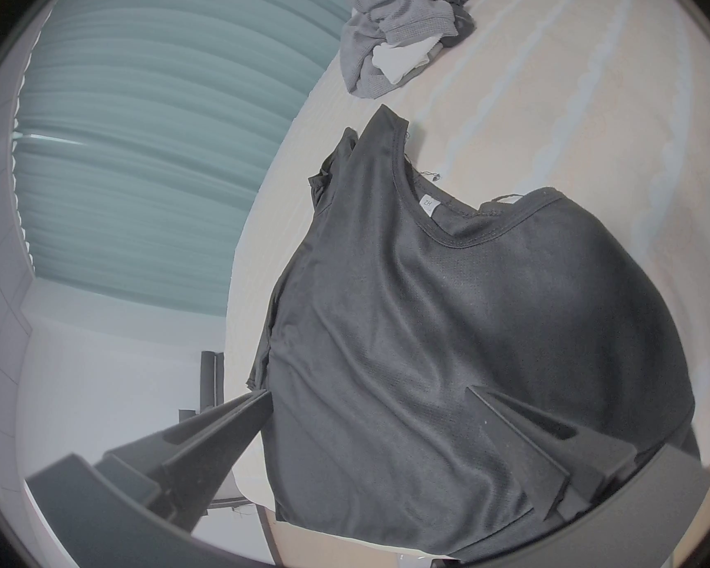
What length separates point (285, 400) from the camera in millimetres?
302

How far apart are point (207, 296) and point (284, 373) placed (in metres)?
2.305

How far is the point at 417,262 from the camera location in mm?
159

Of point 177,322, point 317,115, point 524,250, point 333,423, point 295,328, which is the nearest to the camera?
point 524,250

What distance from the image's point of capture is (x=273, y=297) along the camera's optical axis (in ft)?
1.308

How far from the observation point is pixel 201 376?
1.854 m

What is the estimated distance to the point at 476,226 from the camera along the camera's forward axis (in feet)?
0.408

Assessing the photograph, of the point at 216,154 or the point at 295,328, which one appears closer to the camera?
the point at 295,328

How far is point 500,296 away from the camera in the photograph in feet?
0.350

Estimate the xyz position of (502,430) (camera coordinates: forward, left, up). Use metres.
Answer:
(0.057, -0.052, -0.053)

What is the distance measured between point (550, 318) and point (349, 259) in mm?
180

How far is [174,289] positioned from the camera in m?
1.843

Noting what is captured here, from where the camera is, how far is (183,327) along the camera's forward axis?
2.013m

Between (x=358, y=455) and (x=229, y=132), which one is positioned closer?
(x=358, y=455)

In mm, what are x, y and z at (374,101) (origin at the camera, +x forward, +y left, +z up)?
(284, -29, 299)

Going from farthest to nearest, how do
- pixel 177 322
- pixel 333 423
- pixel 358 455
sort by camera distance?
pixel 177 322
pixel 333 423
pixel 358 455

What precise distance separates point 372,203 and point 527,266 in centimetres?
14.9

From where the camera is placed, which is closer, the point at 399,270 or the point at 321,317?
the point at 399,270

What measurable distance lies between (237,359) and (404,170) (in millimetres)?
771

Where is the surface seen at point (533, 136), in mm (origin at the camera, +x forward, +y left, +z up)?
(100, -123, 103)

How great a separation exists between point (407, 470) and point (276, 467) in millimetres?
323

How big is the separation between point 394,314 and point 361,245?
3.18 inches

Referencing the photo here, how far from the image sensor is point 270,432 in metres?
0.340
